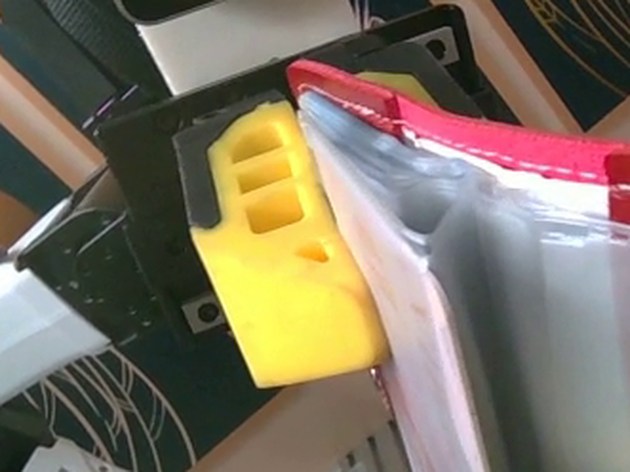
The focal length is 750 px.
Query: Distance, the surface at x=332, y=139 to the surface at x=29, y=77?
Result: 60.2 centimeters
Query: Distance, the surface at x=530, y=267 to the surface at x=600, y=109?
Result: 70.7 centimeters
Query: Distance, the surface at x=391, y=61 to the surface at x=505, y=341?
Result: 9.8 centimeters
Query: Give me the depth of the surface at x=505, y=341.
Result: 8.4 centimeters
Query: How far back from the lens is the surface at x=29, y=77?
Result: 65.4 centimeters
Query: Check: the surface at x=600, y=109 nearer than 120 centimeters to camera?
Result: yep
